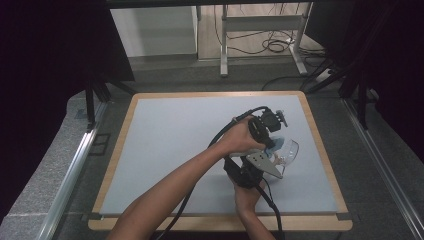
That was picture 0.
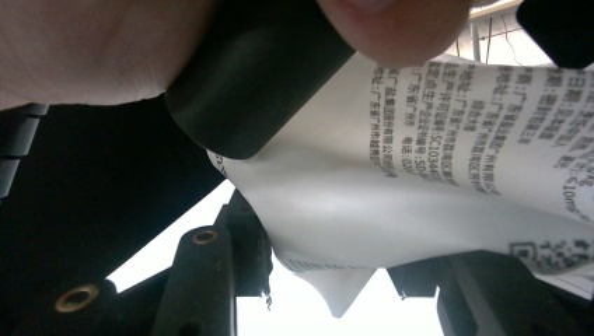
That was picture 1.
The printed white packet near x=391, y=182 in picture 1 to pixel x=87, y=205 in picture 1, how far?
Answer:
74.6 cm
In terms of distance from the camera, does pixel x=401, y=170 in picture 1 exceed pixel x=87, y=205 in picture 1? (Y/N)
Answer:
N
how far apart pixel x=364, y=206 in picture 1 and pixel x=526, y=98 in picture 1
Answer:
4.0 cm
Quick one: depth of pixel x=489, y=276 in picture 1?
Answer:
6.2 cm
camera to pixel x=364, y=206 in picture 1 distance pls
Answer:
7.3 cm
